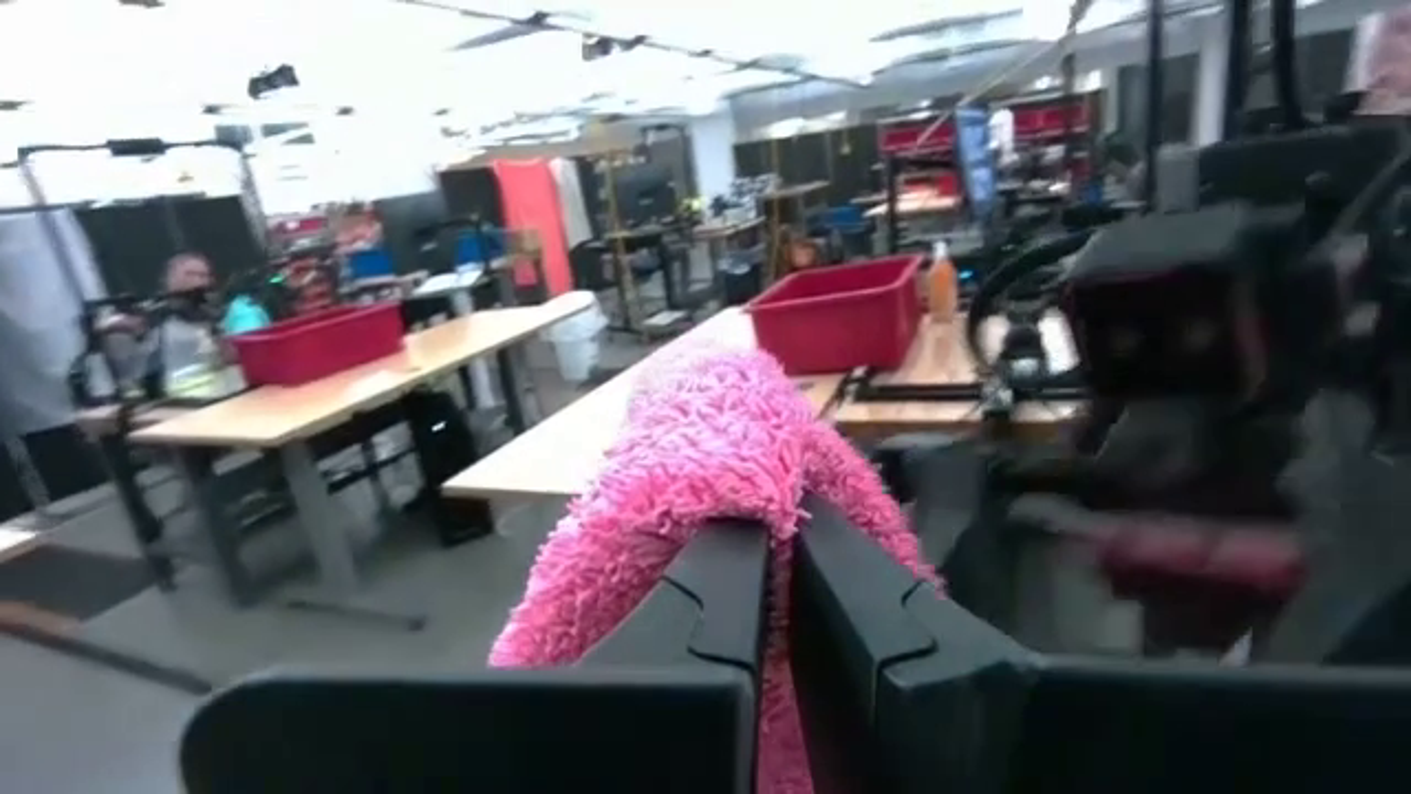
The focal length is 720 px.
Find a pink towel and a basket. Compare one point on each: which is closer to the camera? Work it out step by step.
Pink towel: pixel (722, 451), depth: about 9.5 cm
Basket: pixel (316, 345), depth: about 289.8 cm
Compare the depths: 9.5 < 289.8
Answer: pink towel
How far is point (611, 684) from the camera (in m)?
0.035
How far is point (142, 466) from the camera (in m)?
3.111
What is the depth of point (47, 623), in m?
3.005
